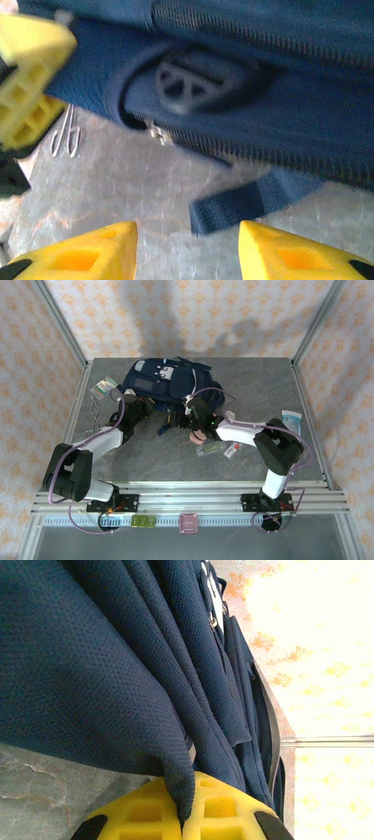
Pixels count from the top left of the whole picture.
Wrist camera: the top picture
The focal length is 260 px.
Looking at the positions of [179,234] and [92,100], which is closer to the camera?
[92,100]

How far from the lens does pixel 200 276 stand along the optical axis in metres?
0.199

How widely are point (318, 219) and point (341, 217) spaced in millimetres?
13

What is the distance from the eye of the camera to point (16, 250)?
0.448 meters

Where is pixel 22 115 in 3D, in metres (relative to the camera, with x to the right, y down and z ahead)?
(-0.080, -0.012, 0.123)

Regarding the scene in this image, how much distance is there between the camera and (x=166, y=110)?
95 mm

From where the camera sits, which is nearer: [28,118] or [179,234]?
[28,118]

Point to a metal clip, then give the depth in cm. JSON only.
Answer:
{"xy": [73, 154], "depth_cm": 38.4}

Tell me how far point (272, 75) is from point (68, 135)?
0.386 m

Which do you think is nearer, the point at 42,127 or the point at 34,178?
the point at 42,127

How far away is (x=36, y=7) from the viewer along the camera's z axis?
0.507 ft

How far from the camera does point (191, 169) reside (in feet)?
0.749

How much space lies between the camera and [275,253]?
68mm

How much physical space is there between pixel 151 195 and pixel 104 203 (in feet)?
0.270

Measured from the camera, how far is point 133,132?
0.975ft

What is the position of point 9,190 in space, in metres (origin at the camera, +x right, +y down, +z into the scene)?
(-0.101, 0.029, 0.144)

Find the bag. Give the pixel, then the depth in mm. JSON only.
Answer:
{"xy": [270, 81], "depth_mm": 97}

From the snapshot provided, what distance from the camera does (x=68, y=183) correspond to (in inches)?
14.79
